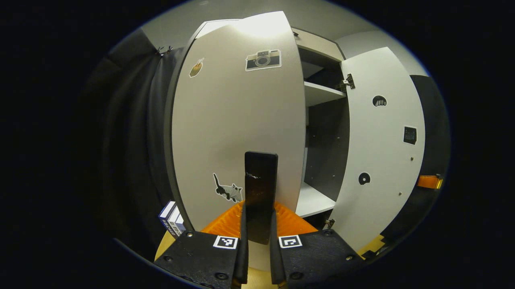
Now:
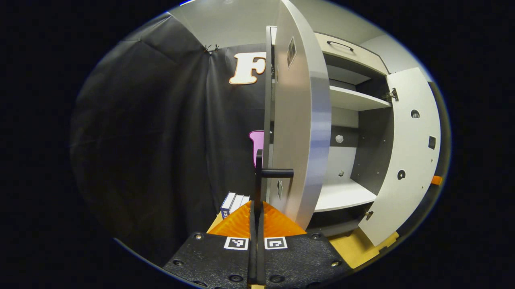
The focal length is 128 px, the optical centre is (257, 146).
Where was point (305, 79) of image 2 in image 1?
moved
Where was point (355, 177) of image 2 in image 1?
[309, 181]
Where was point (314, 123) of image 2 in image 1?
moved
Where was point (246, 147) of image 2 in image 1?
hidden
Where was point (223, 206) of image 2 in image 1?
[161, 215]
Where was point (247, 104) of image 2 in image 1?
hidden
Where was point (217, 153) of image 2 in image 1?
[158, 161]
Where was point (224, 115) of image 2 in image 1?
[163, 120]
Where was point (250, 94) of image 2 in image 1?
hidden
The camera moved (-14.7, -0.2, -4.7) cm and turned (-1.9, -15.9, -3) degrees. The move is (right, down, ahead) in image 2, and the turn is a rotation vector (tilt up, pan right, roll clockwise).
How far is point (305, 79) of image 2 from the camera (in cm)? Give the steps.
In image 1: it moved, so can't triangulate
Depth by eye ≈ 8.8 cm
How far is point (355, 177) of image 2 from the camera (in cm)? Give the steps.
In image 1: (309, 181)
Lens distortion: too large to triangulate
Depth by eye ≈ 54.6 cm
